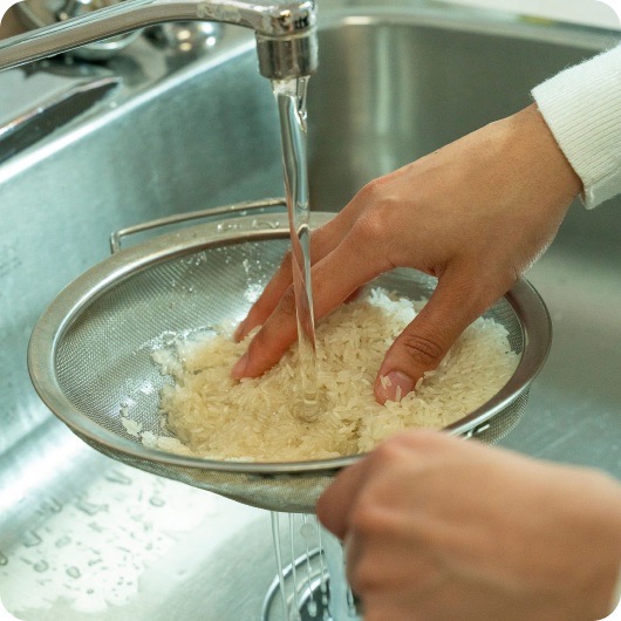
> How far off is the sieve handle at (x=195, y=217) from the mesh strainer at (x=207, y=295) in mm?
Roughly 40 millimetres.
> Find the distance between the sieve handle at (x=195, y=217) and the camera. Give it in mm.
Roughly 722 millimetres.
